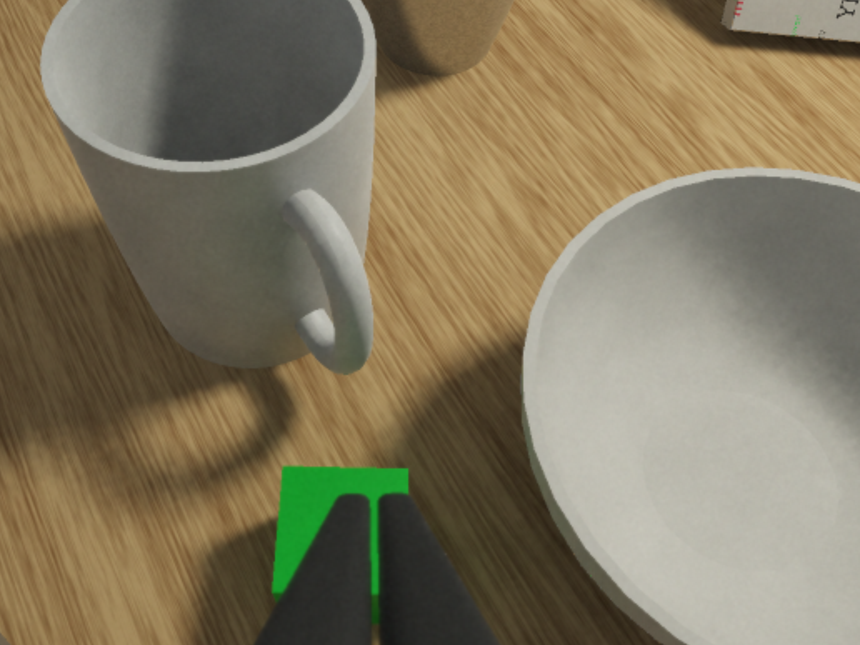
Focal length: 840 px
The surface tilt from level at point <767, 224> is 71°.
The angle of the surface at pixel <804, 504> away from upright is 90°.
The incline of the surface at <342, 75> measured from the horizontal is 89°.
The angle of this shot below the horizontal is 58°.
